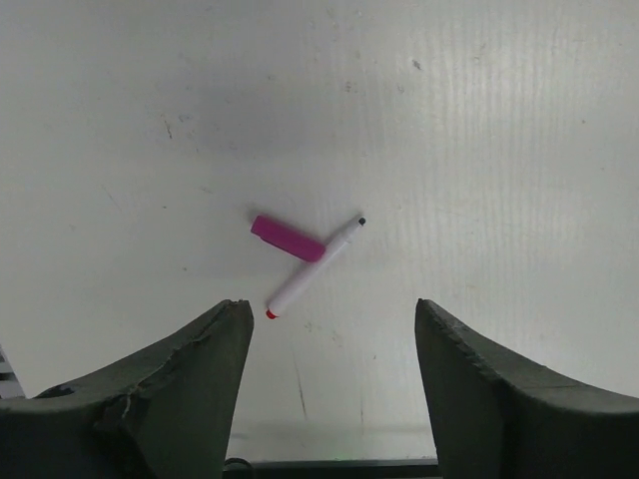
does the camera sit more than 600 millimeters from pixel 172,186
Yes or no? no
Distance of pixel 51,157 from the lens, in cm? about 24.9 centimeters
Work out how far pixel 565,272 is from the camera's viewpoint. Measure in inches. about 9.7 inches
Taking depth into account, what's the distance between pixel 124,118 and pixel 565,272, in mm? about 263 millimeters
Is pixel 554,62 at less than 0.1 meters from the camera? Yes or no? no
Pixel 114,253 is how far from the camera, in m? about 0.270 meters
